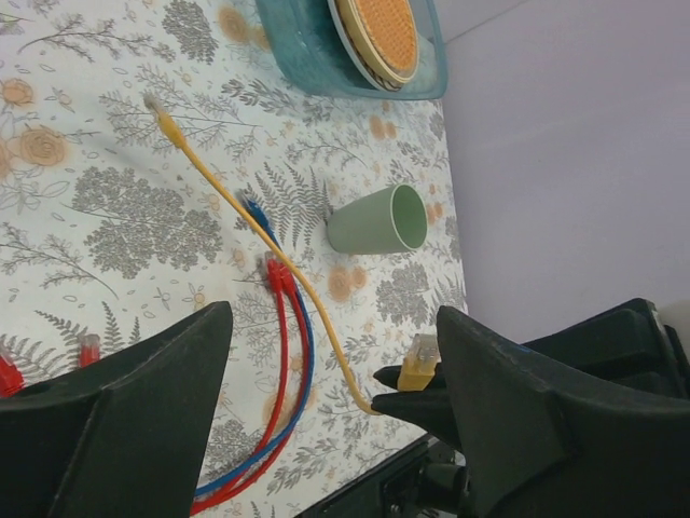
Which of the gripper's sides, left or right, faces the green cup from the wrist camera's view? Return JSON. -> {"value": "right"}
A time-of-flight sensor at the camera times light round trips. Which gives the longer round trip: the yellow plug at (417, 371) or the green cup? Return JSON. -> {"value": "the green cup"}
